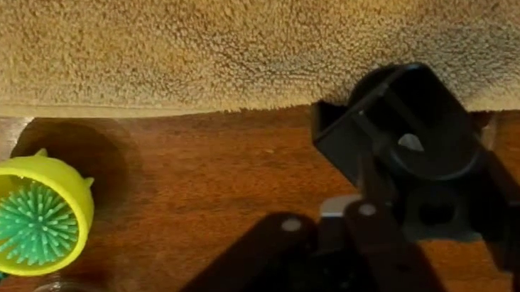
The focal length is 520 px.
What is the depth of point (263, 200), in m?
0.283
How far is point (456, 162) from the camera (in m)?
0.165
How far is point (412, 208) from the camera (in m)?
0.161
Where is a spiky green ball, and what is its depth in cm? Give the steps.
Location: (35, 224)
Endpoints: (15, 191), (51, 261)
Size in the image = √((51 − 15)² + (261 − 191)²) = 79 px
Actual size ≈ 3.8 cm
Distance from the camera = focal length × actual size ÷ size in the image = 520 × 3.8 ÷ 79 = 25.0 cm
